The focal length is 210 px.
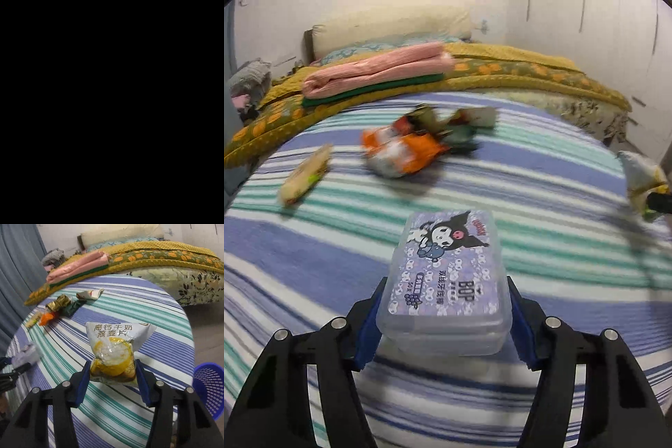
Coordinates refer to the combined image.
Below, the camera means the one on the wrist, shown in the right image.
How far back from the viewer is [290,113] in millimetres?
303

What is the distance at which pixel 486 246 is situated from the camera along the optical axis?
0.359 ft

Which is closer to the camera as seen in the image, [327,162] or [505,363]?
[505,363]

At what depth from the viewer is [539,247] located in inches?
6.55

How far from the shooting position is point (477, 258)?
0.104 metres

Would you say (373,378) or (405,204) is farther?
(405,204)

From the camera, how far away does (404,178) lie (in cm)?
21.6

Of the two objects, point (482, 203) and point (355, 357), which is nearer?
point (355, 357)

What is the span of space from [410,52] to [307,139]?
0.279 meters

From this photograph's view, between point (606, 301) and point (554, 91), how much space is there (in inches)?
28.61

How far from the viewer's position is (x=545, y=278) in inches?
5.86

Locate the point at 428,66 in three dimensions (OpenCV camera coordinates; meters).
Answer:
(-0.040, -0.346, 0.368)

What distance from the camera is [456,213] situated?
13.1cm

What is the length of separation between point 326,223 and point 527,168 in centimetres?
22.7

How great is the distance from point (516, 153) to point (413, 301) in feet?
0.771

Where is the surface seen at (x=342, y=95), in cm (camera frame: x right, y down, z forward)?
(-21.7, -26.8, 34.0)

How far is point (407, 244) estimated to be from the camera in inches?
4.57
